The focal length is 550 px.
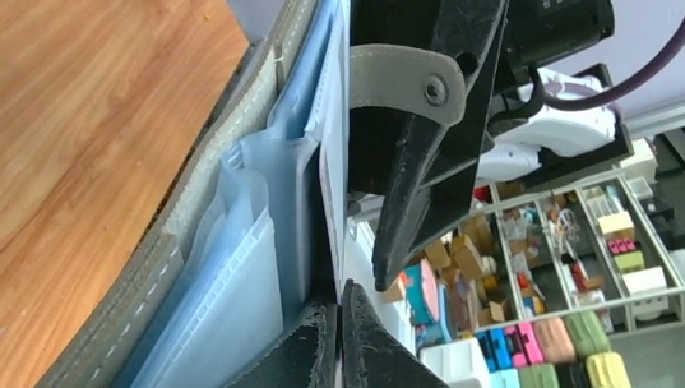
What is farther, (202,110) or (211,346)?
(202,110)

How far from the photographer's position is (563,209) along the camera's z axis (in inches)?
194.37

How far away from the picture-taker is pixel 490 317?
4472mm

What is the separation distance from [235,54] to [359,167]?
0.46 meters

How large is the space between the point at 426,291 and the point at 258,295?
4012mm

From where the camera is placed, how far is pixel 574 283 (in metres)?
4.44

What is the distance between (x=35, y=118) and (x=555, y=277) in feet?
15.44

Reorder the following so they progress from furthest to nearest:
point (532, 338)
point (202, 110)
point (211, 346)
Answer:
point (532, 338) → point (202, 110) → point (211, 346)

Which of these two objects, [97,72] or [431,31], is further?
[97,72]

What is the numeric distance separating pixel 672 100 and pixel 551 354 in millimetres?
3677

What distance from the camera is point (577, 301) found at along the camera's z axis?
430.0cm

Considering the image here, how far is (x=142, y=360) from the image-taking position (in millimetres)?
76

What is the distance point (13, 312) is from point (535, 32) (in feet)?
0.98

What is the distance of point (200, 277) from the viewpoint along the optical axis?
0.279 feet

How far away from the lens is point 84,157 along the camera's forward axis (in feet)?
1.19

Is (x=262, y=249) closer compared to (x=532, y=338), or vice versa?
(x=262, y=249)

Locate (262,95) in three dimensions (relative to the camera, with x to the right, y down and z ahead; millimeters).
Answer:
(-16, -19, 110)

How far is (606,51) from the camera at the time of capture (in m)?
0.70

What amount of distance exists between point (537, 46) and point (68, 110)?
289 millimetres

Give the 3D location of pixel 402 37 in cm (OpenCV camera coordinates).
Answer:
(2.2, -5.8, 20.8)

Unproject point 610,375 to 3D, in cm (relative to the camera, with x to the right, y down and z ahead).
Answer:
(186.2, 126.4, 373.2)

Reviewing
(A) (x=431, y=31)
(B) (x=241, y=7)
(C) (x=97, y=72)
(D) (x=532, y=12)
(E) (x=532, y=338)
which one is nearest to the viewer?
(A) (x=431, y=31)

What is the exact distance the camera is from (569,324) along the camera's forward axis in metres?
4.10
